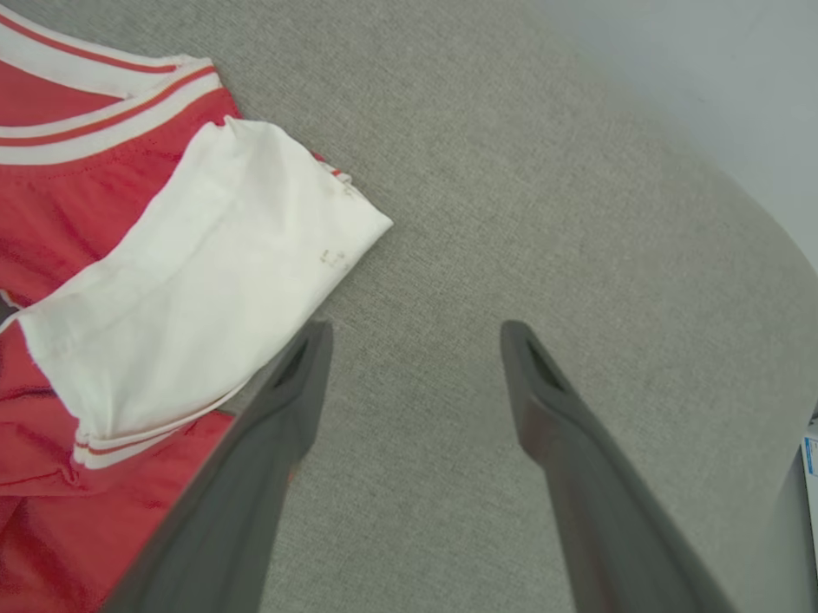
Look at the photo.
what length is the white sleeve at <155, 332>
Reply in plain English. -> The length of the white sleeve at <155, 332> is about 13.6 cm.
Judging by the image, how wide do you think the white sleeve at <155, 332> is? Reply in plain English. -> The white sleeve at <155, 332> has a width of 8.1 cm.
Estimate depth: the garment at <109, 235>. Reply in plain English. -> From the lens, the garment at <109, 235> is about 18.0 cm away.
